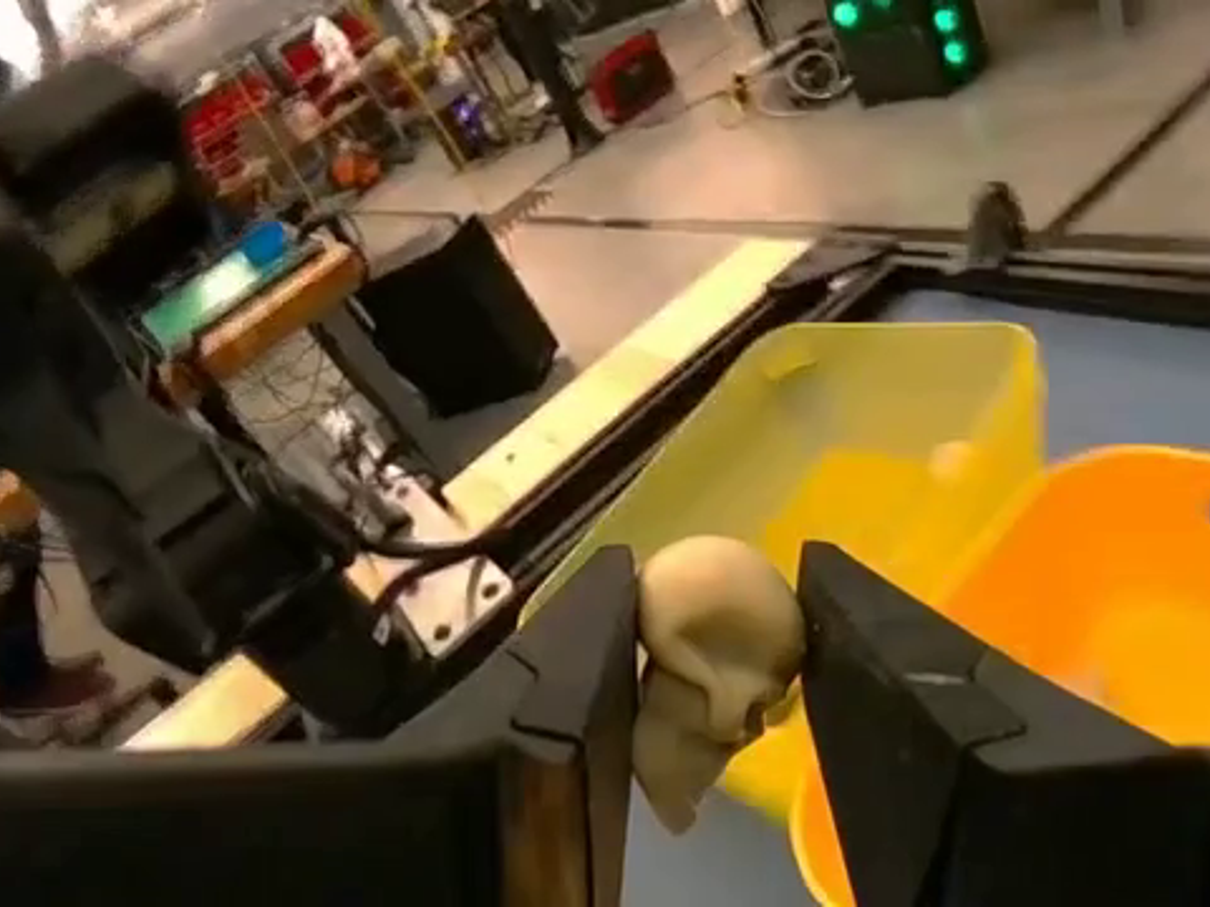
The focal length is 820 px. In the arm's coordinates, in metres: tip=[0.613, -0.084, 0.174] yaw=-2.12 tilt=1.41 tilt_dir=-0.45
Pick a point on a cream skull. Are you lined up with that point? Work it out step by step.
Cream skull: pixel (712, 658)
Spot straight below the gripper: (721, 590)
Offset right in the picture ≈ 0.000 m
Offset up in the picture ≈ -0.015 m
Picture right, in the arm's axes = (cos(yaw), sin(yaw)) = (cos(-2.12), sin(-2.12)) = (-0.522, -0.853)
Picture up, in the arm's axes = (-sin(yaw), cos(yaw)) = (0.853, -0.522)
Move = offset right × picture right + offset up × picture up = 0.000 × (-0.522, -0.853) + (-0.015) × (0.853, -0.522) = (-0.013, 0.008) m
Target = tip + move = (0.613, -0.084) + (-0.013, 0.008) = (0.600, -0.076) m
Distance to move = √((-0.013)² + 0.008²) = 0.015 m
Lined up (within 0.02 m)? 0.015 < 0.02, so yes
